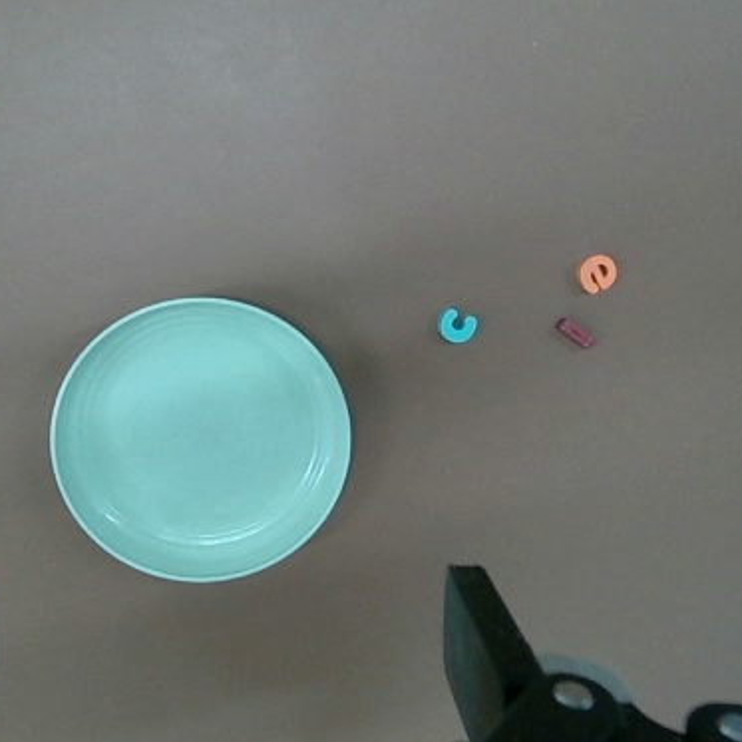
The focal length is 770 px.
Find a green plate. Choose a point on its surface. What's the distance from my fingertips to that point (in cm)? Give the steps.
Where the fingertips would meet: pixel (220, 582), depth ~ 16.4 cm
Green plate: pixel (203, 420), depth ~ 52.7 cm
Forward = object depth - fingertip depth = 52.7 - 16.4 = 36.3 cm
Right of the fingertips ~ -3.4 cm
Down from the fingertips ~ 2.6 cm
Distance = sqrt(forward**2 + right**2 + down**2) = sqrt(36.3**2 + (-3.4)**2 + 2.6**2) = 36.6 cm
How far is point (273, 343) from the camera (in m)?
0.516
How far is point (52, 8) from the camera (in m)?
0.484
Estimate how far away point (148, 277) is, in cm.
51.4
